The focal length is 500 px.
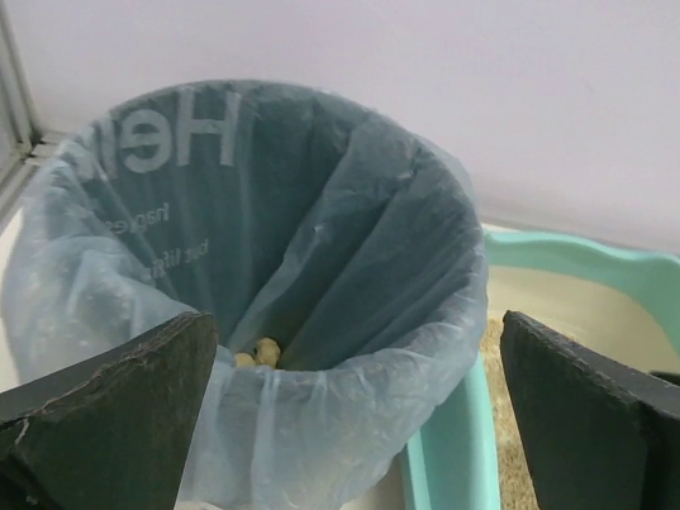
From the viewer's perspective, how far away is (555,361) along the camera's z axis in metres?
0.106

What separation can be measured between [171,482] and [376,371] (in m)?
0.110

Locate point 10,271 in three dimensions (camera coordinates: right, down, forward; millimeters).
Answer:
(-141, 7, 214)

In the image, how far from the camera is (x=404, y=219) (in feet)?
1.139

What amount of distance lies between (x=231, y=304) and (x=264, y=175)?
4.98 inches

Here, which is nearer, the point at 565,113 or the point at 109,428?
the point at 109,428

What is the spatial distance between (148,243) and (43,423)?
280 mm

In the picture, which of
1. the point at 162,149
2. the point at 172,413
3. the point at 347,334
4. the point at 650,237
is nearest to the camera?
the point at 172,413

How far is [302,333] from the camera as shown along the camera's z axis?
1.488 feet

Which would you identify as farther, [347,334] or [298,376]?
[347,334]

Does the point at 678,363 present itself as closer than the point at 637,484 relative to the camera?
No

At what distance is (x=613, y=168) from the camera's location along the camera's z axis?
69.7cm

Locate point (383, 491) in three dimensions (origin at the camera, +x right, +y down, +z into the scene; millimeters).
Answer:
(39, 215, 444)

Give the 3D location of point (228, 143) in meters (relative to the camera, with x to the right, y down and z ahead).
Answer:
(-0.080, -0.080, 0.360)

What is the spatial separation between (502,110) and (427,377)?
0.510m

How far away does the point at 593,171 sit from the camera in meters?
0.700

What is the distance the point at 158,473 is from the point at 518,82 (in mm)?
620

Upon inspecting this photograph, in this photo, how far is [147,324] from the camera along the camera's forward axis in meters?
0.201

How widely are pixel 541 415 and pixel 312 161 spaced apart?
293 millimetres

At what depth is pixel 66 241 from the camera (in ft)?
0.726

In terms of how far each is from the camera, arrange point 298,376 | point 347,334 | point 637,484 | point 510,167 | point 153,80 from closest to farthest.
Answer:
point 637,484
point 298,376
point 347,334
point 153,80
point 510,167

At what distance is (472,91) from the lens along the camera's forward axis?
2.037ft

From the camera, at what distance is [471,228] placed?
0.987 feet
